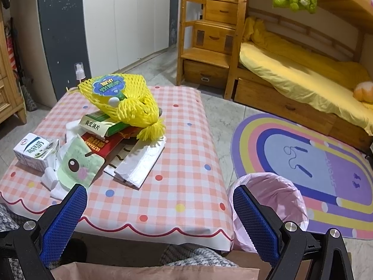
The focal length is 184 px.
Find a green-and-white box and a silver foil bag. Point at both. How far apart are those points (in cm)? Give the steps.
Green-and-white box: pixel (104, 124), depth ≈ 32.4 cm
Silver foil bag: pixel (142, 162), depth ≈ 32.7 cm
Offset in the image plane ≈ 9.6 cm
Depth offset = 32.7 − 32.4 = 0.3 cm
Total distance = √(offset in the image plane² + depth offset²) = √(9.6² + 0.3²) = 9.6 cm
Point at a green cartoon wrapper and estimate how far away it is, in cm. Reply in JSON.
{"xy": [79, 164], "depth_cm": 30.3}
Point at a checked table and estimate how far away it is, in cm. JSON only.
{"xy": [181, 172], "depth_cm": 32.7}
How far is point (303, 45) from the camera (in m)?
1.739
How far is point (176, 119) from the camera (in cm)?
45.5
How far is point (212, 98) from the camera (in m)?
1.424
